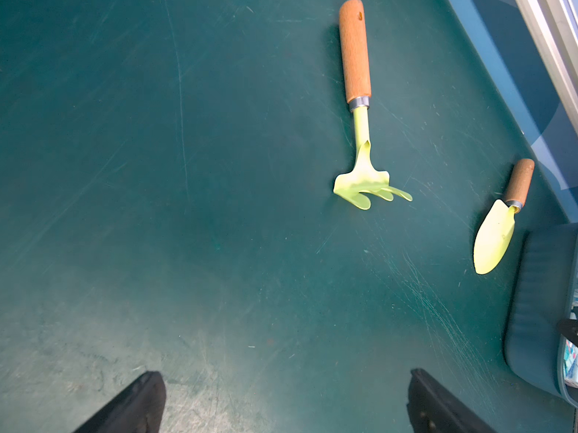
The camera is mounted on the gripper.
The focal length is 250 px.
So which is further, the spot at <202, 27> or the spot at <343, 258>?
the spot at <343, 258>

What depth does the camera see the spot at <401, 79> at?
about 0.283m

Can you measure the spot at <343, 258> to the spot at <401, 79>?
about 0.199m

